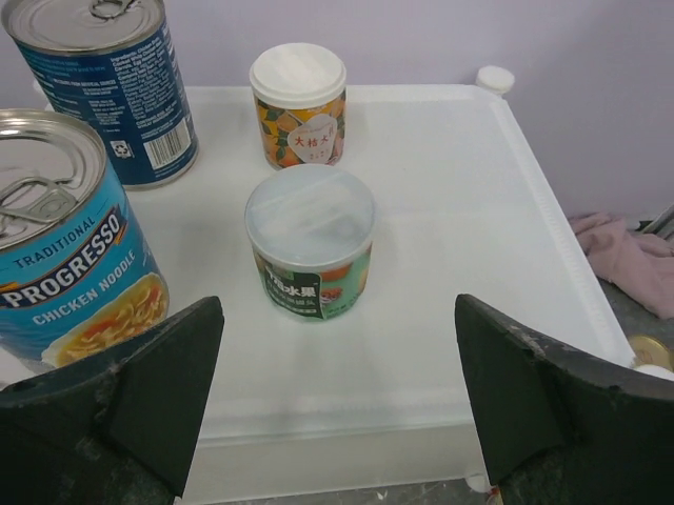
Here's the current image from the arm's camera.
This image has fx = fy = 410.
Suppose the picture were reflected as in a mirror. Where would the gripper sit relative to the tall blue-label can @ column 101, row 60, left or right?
left
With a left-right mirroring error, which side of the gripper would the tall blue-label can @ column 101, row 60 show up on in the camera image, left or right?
right
